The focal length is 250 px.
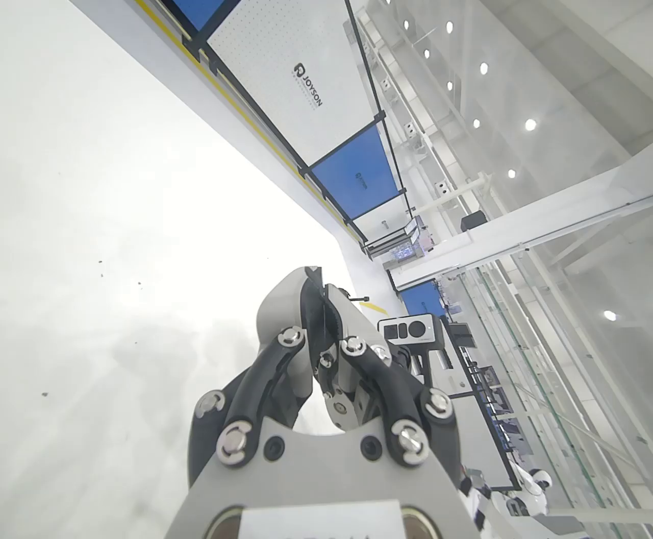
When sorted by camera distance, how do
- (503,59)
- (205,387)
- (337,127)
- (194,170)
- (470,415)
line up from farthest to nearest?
(503,59) > (337,127) > (470,415) > (194,170) > (205,387)

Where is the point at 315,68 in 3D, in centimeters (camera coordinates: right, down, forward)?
(-7.9, -174.7, 182.4)

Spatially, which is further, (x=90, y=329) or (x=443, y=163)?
(x=443, y=163)

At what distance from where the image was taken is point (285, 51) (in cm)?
169.8

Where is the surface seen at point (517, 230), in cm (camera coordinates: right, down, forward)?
(305.6, -88.4, 361.8)

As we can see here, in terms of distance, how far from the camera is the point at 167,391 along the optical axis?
18.1 centimetres

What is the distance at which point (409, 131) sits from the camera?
5.129 metres

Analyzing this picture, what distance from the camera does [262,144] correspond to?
2020mm

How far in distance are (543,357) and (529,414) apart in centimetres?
118.1

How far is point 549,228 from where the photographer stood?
3335mm

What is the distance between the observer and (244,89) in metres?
1.867

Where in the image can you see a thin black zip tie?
(358,299)

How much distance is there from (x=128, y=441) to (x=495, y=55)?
6052 mm

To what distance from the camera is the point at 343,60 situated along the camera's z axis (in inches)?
71.49

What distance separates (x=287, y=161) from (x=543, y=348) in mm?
5605

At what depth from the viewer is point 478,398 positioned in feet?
3.049

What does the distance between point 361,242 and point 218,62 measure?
2.942 metres

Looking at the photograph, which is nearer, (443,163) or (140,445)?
(140,445)
